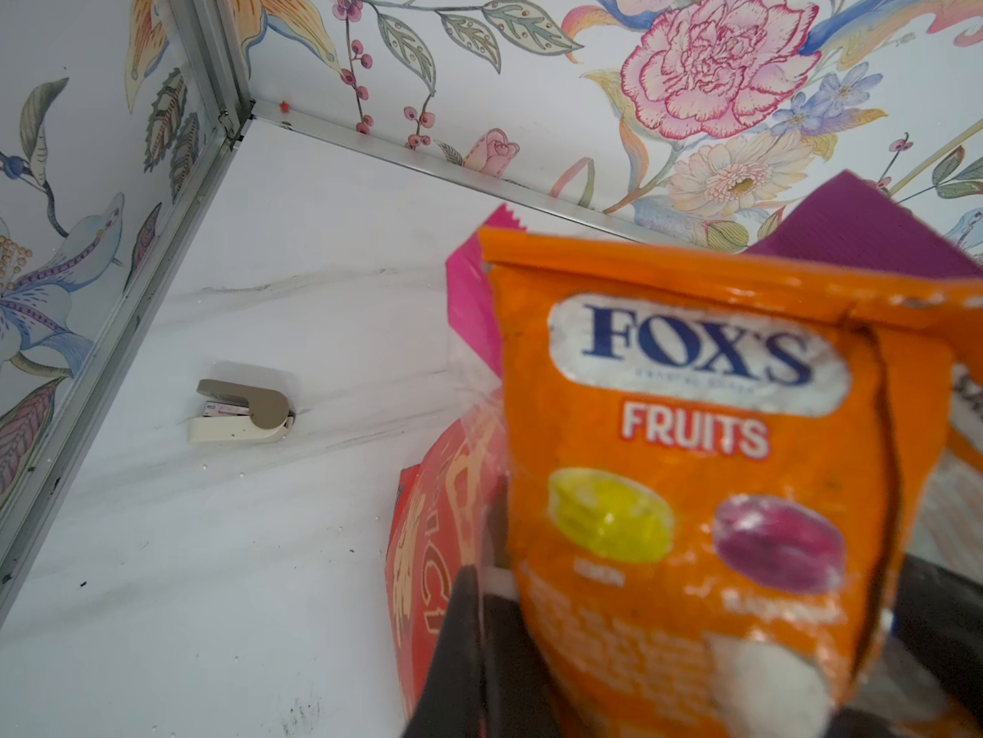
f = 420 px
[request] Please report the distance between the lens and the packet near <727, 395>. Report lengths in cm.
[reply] roughly 6.2 centimeters
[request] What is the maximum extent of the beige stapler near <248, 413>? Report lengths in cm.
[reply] roughly 5.8 centimeters
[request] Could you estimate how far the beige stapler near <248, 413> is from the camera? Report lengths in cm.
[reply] roughly 29.7 centimeters
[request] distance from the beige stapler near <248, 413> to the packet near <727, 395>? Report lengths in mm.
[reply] roughly 311 millimeters
